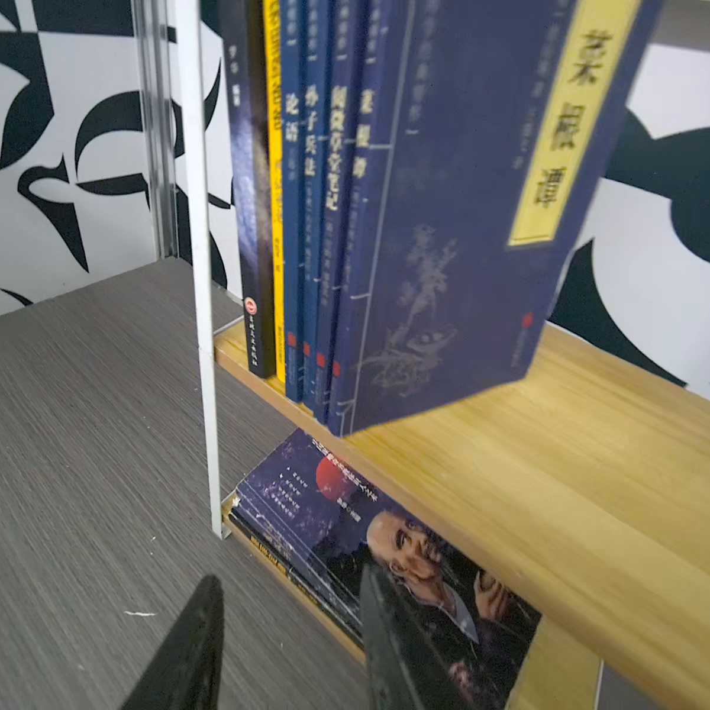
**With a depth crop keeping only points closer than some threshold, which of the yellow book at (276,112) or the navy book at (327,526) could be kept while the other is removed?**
the yellow book

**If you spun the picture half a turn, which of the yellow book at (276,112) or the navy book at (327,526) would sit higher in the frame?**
the navy book

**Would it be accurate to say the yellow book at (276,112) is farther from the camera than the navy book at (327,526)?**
no

